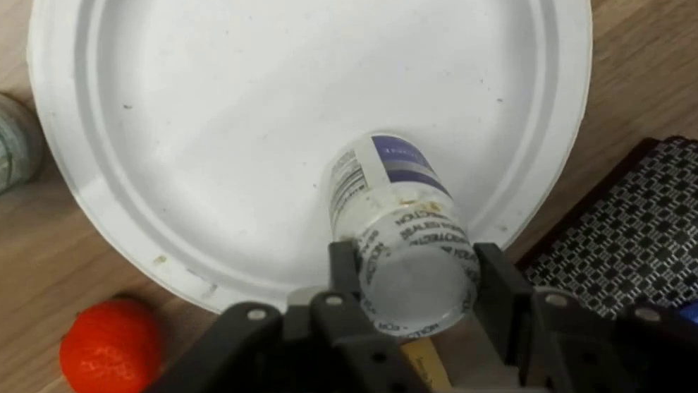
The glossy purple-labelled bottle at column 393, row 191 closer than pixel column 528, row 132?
yes
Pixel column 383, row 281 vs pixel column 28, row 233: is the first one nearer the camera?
yes
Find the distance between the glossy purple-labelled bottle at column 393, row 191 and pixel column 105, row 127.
roughly 12.1cm
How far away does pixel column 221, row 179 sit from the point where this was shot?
roughly 23.0cm
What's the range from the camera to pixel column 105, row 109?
roughly 20.4cm
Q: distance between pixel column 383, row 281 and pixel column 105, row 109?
roughly 13.4cm
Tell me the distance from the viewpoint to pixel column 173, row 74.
roughly 21.3cm
